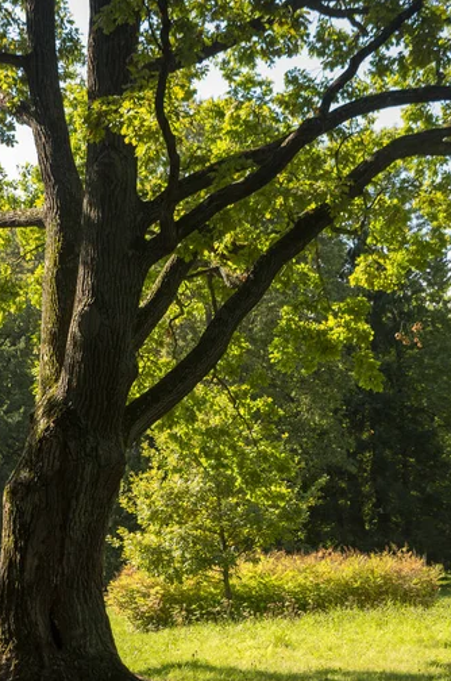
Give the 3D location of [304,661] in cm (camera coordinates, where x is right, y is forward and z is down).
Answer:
(106, 937, 430)

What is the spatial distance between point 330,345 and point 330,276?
50.5 feet

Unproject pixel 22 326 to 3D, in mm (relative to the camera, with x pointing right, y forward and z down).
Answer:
(-9176, 31916, -637)

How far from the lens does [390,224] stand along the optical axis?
9.40 meters

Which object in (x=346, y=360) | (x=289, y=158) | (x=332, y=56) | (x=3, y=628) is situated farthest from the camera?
(x=346, y=360)

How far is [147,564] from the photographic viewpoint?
14688 mm

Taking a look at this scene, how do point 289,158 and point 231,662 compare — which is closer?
point 289,158

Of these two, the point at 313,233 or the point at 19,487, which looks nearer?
the point at 19,487

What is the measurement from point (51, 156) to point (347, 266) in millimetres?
23828

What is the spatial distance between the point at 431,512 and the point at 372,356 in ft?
71.6

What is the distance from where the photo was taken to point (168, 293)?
25.2ft

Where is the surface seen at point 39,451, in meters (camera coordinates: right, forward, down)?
(-1.63, 6.16, 0.98)

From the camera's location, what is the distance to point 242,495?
15091 millimetres

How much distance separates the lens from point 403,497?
1133 inches

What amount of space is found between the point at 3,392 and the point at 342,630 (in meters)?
23.3

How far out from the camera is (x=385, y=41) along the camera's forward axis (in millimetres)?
7363

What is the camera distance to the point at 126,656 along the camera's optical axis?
1148 centimetres

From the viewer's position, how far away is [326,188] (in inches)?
298

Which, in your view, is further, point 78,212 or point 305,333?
point 305,333

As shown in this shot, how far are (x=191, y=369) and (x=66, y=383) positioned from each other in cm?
135

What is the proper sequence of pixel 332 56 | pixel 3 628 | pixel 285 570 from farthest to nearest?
pixel 285 570
pixel 332 56
pixel 3 628

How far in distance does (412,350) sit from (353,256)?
5347 millimetres

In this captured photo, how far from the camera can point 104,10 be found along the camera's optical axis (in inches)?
231
